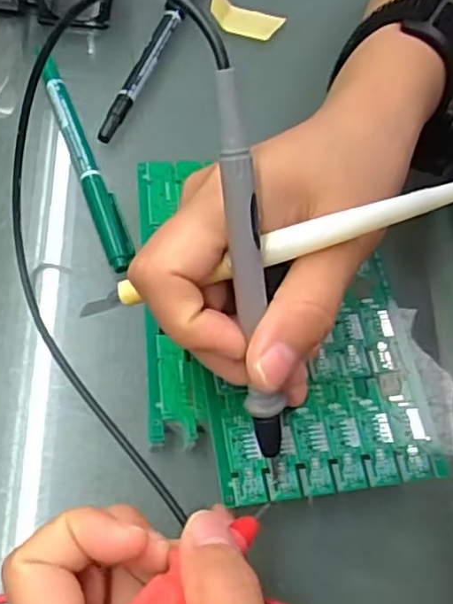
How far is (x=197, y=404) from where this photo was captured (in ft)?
0.826

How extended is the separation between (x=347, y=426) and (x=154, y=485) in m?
0.080

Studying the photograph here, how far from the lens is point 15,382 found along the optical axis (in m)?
0.268

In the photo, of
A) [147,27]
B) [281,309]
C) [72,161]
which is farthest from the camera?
[147,27]

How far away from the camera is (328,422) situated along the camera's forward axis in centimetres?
25.5

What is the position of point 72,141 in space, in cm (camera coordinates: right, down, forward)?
(-7.7, -7.9, 31.2)

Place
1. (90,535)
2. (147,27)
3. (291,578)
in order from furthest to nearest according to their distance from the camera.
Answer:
(147,27) → (291,578) → (90,535)

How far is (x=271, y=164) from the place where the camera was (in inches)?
8.41

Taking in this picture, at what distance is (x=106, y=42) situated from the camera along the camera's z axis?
362 mm

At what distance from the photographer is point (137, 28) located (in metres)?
0.362

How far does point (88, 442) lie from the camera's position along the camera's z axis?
26.0cm

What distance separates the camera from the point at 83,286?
290 mm

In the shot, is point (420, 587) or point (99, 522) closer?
point (99, 522)

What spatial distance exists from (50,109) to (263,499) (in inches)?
8.42

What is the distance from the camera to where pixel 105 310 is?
0.285 meters

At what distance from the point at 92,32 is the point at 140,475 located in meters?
0.250

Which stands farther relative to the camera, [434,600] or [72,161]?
[72,161]

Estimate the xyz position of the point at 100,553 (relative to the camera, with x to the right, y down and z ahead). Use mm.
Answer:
(-37, 74, 182)

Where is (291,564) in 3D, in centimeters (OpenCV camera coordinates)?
(2.6, 10.5, 25.5)

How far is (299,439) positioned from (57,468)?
3.88 inches

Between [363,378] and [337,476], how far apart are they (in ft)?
0.139

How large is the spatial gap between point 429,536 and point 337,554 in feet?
0.130

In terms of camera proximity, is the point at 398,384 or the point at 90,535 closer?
the point at 90,535
